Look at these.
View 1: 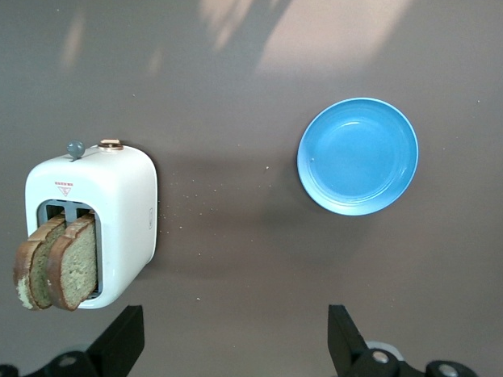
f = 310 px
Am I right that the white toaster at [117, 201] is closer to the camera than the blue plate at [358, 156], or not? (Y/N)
Y
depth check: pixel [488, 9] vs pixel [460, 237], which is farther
pixel [460, 237]
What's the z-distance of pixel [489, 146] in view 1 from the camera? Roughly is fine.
524 mm
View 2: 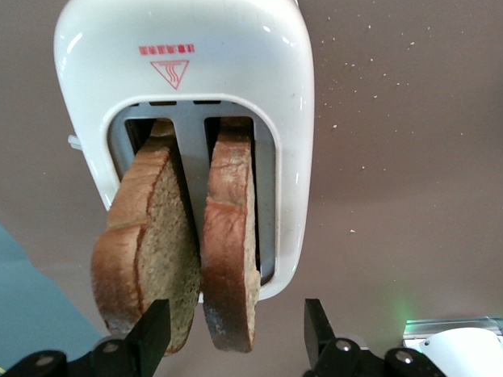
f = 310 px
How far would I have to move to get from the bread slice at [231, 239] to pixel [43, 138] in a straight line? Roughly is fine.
322 mm
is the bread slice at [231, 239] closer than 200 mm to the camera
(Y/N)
Y
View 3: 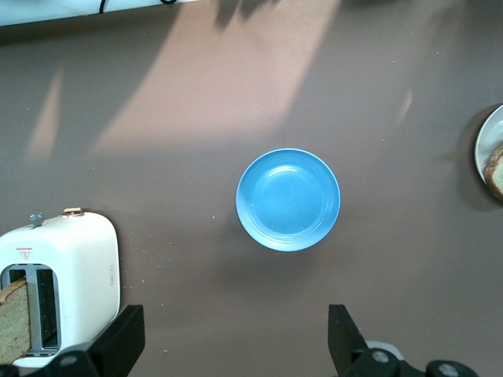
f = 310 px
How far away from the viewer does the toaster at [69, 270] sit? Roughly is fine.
481 mm
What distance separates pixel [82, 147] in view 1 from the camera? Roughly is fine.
424 mm
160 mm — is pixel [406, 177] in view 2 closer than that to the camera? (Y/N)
N
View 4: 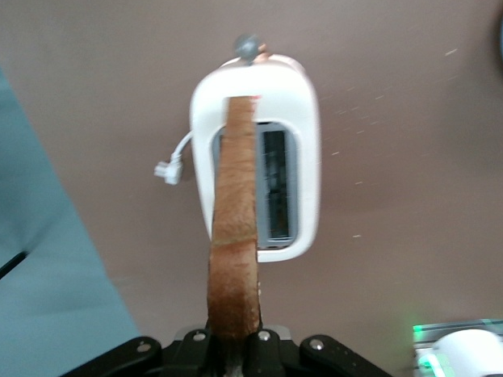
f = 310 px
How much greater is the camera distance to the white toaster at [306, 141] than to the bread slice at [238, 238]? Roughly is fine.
185 mm
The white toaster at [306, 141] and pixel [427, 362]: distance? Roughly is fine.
593 mm
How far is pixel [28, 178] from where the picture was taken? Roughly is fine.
1474 mm
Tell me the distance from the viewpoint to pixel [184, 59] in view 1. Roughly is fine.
517 mm
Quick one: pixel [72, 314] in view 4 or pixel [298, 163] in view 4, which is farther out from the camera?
pixel [72, 314] in view 4
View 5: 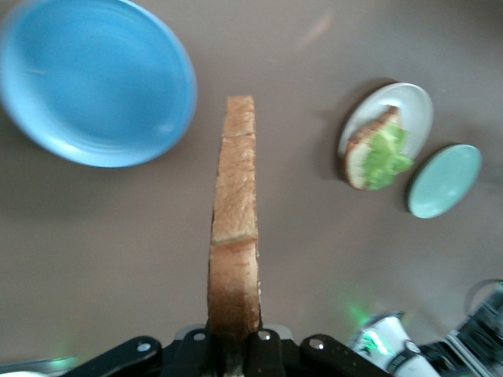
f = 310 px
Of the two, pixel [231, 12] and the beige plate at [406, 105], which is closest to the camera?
pixel [231, 12]
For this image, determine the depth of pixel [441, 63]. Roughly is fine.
560 mm
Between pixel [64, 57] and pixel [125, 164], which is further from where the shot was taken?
pixel [125, 164]
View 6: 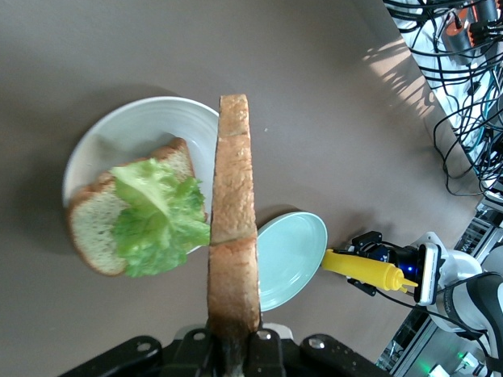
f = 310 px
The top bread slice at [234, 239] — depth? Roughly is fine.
122 mm
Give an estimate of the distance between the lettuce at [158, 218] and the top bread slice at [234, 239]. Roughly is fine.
215 mm
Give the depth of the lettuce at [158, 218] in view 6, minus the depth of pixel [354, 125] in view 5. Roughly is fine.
-228 mm
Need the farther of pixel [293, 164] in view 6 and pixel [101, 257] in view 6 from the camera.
pixel [293, 164] in view 6
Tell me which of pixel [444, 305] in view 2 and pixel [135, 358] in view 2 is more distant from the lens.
pixel [444, 305] in view 2
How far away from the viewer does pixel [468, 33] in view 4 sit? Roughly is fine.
400 mm
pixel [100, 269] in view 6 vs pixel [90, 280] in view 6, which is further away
pixel [90, 280] in view 6
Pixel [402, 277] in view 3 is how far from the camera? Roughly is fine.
627 mm
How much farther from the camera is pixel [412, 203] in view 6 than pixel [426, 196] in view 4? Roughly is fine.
293 mm
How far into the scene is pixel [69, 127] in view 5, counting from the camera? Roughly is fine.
386 mm
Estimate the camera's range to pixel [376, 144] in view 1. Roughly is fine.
527 mm
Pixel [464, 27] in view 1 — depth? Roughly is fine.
481 mm
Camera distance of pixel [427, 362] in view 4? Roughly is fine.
622 mm
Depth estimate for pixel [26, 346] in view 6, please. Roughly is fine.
358 mm
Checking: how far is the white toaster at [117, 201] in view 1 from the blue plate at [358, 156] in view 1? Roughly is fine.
388 mm
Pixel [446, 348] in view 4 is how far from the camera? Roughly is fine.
590 mm
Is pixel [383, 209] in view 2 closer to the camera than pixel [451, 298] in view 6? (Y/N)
Y
